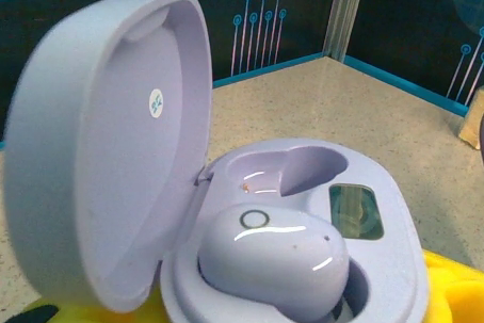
**Need to know how long the seated earbud is before moving on. Tell me briefly.**
Around 2.0 centimeters, longest side.

**At what distance from the camera does the seated earbud appear? Tell me briefly.**
Roughly 5.2 centimeters from the viewpoint.

**How much distance lies between the charging case near 113,195 and the lid near 109,120, point to point? Tell me briefly.**
Estimated: 1.2 centimeters.

**Judging by the image, how wide do you think the seated earbud is? Tell me briefly.**
I'd say 1.3 centimeters.

